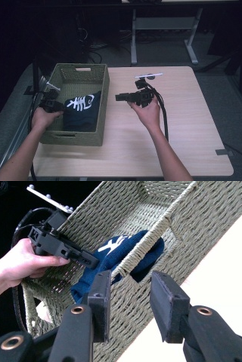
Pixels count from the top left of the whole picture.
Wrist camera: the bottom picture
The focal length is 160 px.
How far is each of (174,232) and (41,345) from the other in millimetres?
203

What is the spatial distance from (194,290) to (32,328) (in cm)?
24.3

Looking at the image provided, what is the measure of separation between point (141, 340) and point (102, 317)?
204 mm

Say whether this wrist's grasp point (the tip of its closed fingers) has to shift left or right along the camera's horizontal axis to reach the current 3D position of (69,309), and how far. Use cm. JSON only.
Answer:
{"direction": "left", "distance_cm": 2.6}

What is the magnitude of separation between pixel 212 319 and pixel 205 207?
0.212 m

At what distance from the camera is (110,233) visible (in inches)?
17.99

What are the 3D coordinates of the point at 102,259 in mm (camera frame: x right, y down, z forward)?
(-39, -26, 341)

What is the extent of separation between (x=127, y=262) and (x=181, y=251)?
0.094m

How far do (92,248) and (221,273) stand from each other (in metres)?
0.308

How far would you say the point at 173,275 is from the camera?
0.822 ft

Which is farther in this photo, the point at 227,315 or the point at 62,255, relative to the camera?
the point at 62,255

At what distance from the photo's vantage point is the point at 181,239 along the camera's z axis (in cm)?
23.1

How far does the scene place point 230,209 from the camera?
0.259 meters

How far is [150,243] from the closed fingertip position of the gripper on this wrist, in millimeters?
101

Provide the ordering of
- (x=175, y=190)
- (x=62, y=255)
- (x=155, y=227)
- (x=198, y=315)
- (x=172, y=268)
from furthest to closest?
(x=175, y=190) > (x=62, y=255) > (x=172, y=268) > (x=155, y=227) > (x=198, y=315)

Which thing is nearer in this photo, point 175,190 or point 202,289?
point 202,289

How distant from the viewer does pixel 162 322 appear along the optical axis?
0.084m

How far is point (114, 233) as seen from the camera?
459 mm

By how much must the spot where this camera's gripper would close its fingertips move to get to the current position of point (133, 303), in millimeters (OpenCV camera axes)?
(12, 37, 111)

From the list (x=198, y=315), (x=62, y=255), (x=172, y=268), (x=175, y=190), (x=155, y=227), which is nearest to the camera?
(x=198, y=315)

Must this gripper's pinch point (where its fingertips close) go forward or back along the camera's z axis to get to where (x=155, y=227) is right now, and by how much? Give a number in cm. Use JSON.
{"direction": "forward", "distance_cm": 8.4}

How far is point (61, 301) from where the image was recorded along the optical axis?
0.408 metres

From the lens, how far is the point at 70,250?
0.985ft

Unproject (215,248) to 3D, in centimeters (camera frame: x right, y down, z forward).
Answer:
(15.5, -3.8, 27.4)

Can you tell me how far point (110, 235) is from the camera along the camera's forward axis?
45.8 cm

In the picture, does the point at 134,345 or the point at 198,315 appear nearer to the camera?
the point at 198,315

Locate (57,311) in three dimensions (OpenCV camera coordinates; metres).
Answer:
(-0.133, 0.084, 0.341)
